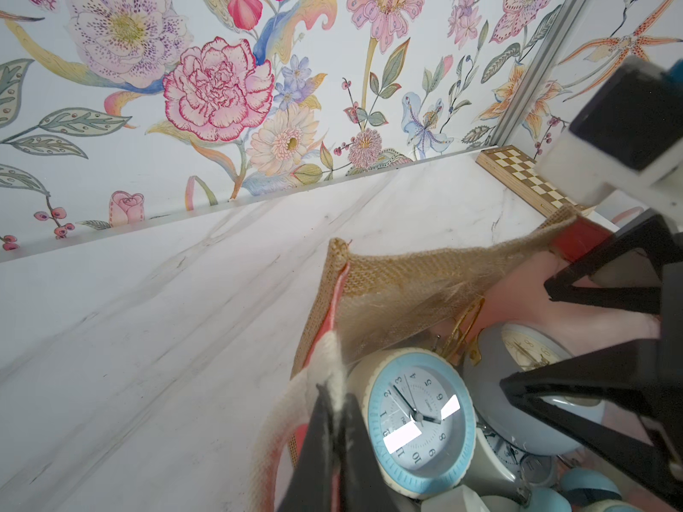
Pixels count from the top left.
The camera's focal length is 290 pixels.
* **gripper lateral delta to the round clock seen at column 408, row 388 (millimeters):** right 47
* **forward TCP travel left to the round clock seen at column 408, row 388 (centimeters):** 6.9
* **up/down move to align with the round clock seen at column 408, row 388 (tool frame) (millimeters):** down 76
